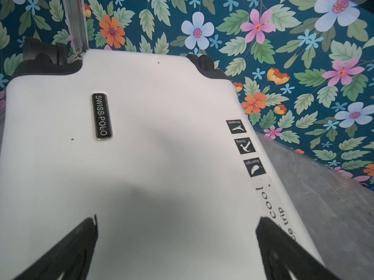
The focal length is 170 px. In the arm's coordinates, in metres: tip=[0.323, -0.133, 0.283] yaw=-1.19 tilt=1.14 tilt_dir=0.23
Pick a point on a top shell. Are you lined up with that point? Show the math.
Top shell: at (130, 149)
Going straight down, the gripper lands at: (153, 242)
Offset right in the image: about -0.033 m
Offset up in the image: about 0.079 m
Image right, in the arm's axes = (cos(yaw), sin(yaw)) = (cos(-1.19), sin(-1.19)) = (0.372, -0.928)
Image up, in the arm's axes = (-sin(yaw), cos(yaw)) = (0.928, 0.372)
Move = offset right * image right + offset up * image up = -0.033 * (0.372, -0.928) + 0.079 * (0.928, 0.372) = (0.061, 0.060) m
Goal = tip + move = (0.323, -0.133) + (0.061, 0.060) = (0.384, -0.073) m
Length of the move = sqrt(0.061^2 + 0.060^2) = 0.086 m
Lined up (within 0.02 m)? 0.086 >= 0.02, so no
